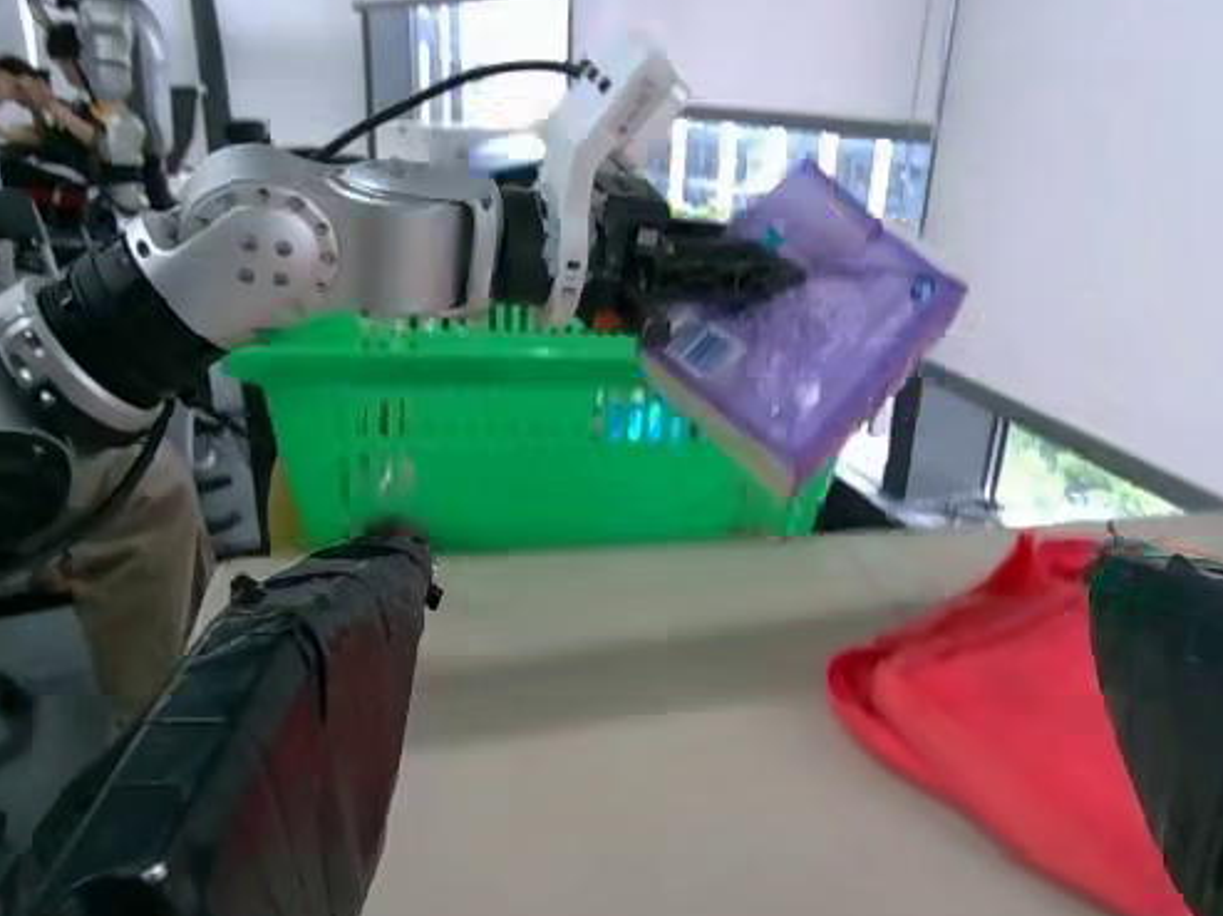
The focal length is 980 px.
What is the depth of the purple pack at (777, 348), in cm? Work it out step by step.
True size ≈ 12.2 cm
Edge pixels: (708, 428), (885, 224)
Size in pixels = √((885 - 708)² + (428 - 224)²) = 270 px
Depth = focal length × true size / size in pixels = 980 × 12.2 / 270 = 44.3 cm
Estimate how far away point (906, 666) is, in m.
0.452
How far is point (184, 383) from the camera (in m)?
0.379
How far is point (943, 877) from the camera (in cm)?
37.0
